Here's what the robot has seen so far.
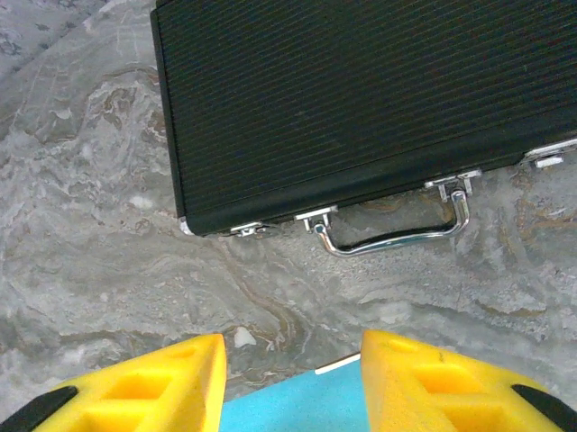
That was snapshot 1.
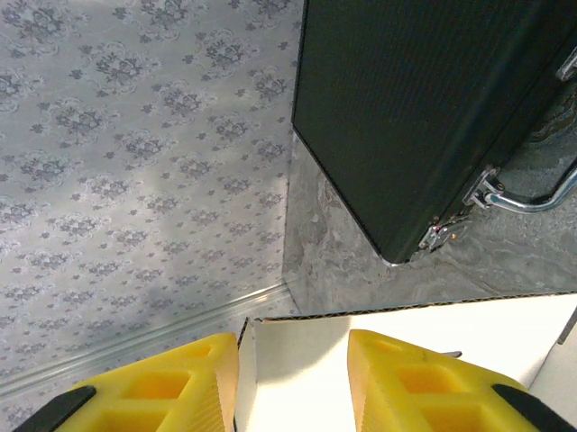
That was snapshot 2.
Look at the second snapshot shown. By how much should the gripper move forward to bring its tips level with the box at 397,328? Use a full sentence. The approach-axis offset between the TCP and the box at 397,328 is 24 mm.
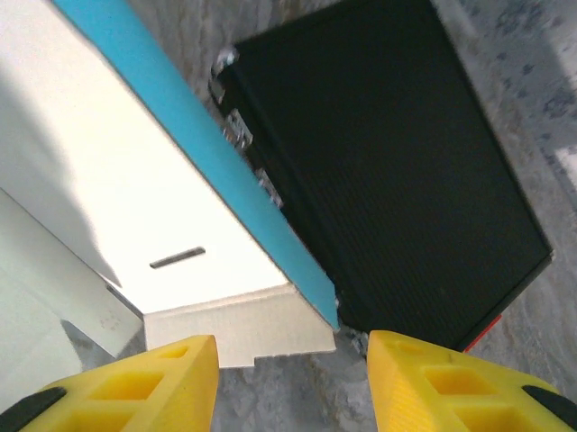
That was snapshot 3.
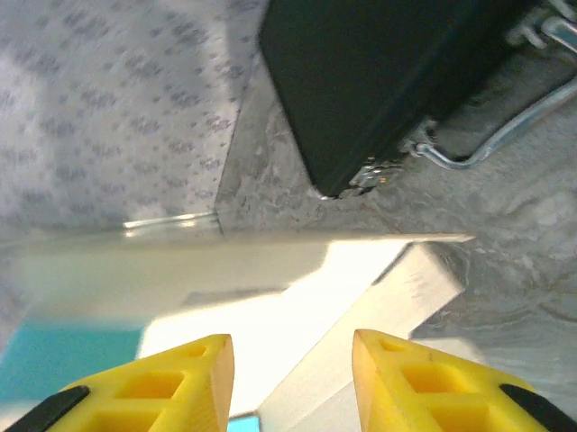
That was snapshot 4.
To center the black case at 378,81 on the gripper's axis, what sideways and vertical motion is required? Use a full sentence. In the plane at right angles to the fingers, the tool must move to align with the black case at 378,81 by 57 mm to the right and 55 mm up.
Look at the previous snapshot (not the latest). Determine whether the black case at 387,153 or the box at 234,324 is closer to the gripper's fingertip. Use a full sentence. From the fingertips, the nearer of the black case at 387,153 and the box at 234,324 is the box.
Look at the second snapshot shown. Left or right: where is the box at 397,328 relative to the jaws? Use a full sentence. Relative to the gripper, the box at 397,328 is on the right.
